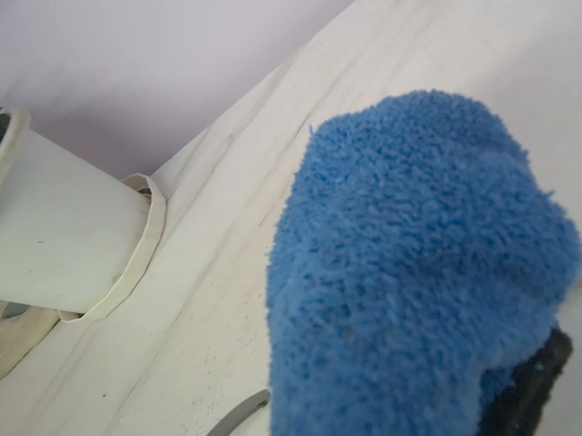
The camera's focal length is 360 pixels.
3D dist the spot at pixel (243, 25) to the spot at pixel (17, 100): 255 millimetres.
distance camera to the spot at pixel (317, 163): 90 millimetres.
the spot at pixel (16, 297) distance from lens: 376 millimetres.
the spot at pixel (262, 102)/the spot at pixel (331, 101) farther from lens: The spot at pixel (262, 102).
